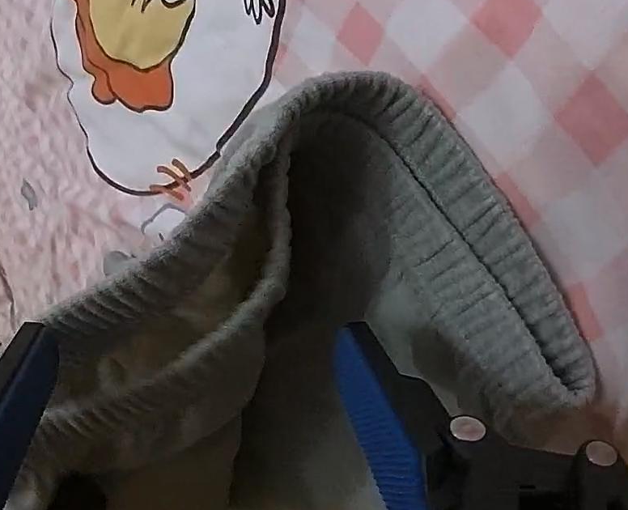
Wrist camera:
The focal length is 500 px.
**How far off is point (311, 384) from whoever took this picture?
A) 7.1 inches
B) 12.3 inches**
A) 7.1 inches

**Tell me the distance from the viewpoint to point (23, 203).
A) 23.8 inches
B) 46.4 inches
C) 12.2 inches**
A) 23.8 inches

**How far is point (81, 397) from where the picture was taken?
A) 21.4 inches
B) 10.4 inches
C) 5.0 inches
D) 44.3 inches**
C) 5.0 inches

